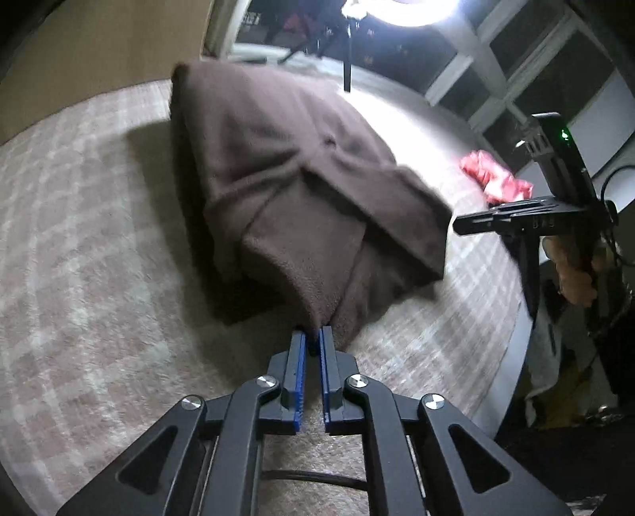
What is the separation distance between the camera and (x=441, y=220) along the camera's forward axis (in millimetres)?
200

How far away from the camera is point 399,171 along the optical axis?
8.03 inches

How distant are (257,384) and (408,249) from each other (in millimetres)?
153

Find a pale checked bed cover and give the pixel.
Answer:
(79, 258)

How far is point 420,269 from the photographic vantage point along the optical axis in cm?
19.8

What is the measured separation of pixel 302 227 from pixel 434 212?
5.05 inches

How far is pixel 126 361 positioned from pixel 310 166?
180 mm

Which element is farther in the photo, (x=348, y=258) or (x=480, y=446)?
(x=348, y=258)

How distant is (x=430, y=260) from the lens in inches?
7.61

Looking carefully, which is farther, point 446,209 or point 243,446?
point 446,209

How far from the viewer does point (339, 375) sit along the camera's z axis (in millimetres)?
88

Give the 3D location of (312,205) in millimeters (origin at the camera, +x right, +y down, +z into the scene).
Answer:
(1, -41, 159)

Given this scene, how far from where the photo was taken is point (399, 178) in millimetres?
199

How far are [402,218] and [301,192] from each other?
8.6cm

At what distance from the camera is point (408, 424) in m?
0.063

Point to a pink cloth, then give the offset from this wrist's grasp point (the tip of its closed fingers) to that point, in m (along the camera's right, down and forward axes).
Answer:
(496, 178), offset (0.395, -0.224, 0.256)

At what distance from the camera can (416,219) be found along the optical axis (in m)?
0.192

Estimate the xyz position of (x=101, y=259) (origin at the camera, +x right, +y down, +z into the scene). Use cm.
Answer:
(-15.2, -0.6, 12.9)

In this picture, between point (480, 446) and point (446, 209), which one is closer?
point (480, 446)
